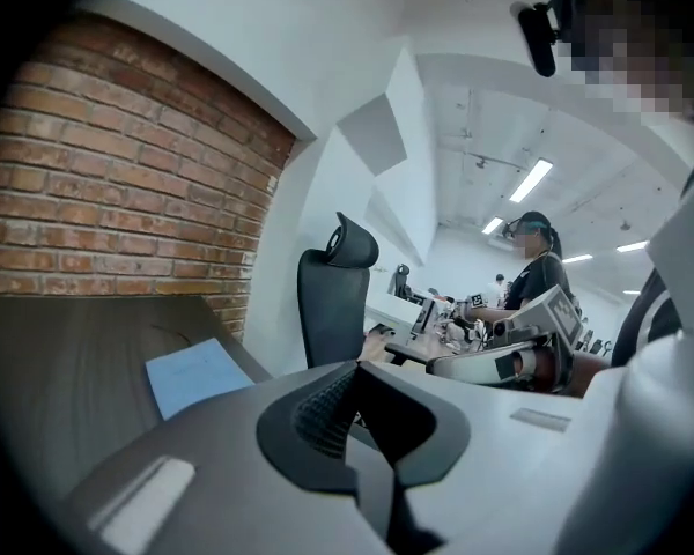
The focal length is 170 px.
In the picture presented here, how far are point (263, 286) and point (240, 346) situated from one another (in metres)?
0.32

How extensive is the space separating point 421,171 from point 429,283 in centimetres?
298.7

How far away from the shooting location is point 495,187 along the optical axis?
2.30m

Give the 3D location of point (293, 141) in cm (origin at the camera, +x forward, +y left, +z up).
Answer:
(60.9, 22.8, 56.3)

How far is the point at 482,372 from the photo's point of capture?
110 mm

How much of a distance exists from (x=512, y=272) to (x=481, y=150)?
2.90m

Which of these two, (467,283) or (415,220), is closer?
(415,220)

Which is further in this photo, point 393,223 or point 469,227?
point 469,227

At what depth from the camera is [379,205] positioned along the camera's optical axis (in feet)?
4.05

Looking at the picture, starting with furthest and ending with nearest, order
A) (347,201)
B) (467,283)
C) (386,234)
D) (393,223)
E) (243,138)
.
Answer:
1. (467,283)
2. (386,234)
3. (393,223)
4. (347,201)
5. (243,138)

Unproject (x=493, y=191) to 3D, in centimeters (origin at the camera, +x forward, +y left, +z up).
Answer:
(242.2, -265.4, 159.7)

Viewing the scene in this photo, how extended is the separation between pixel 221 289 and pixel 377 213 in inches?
48.46

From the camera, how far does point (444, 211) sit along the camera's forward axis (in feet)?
12.87

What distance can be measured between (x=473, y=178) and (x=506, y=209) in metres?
1.18

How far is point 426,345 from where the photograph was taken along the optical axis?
8.700ft

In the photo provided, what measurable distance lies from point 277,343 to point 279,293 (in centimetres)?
20.7

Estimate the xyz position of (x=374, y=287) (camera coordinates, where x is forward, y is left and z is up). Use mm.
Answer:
(1931, -303, -110)

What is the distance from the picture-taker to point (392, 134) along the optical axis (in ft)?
2.00

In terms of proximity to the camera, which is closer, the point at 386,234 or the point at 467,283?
the point at 386,234

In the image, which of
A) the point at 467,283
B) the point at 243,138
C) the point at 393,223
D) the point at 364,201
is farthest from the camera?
the point at 467,283

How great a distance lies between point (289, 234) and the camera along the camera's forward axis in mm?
585

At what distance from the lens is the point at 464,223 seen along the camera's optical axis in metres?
3.77

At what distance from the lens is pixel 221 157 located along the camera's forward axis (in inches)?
16.76
